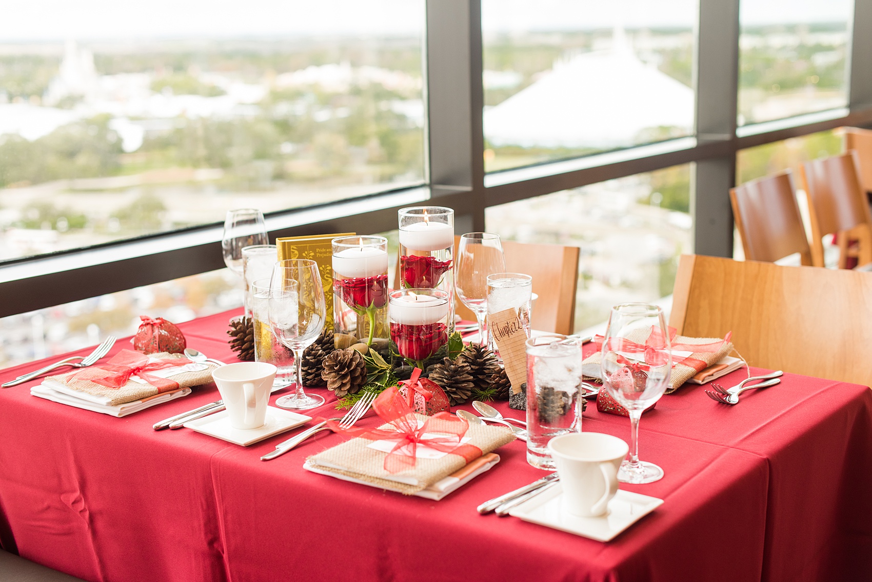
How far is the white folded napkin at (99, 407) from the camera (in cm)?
129.2
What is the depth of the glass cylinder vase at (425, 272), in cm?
138.1
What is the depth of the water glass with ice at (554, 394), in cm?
100.1
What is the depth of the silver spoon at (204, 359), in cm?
150.9
